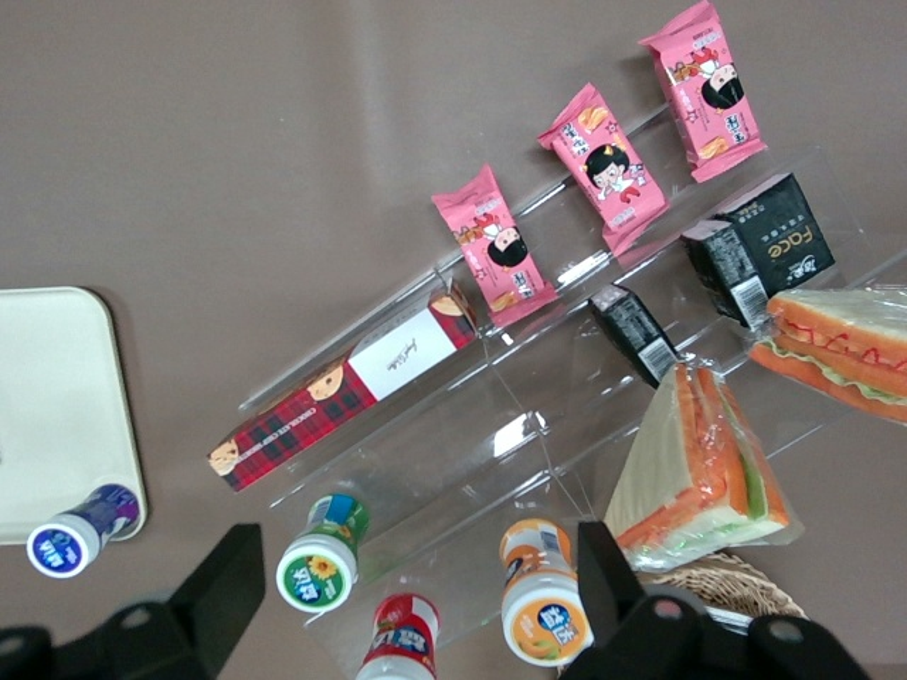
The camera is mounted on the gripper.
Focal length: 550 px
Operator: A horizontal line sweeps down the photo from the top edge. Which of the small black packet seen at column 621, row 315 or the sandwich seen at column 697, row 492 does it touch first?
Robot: the small black packet
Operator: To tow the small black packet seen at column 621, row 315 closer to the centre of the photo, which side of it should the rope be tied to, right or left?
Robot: left
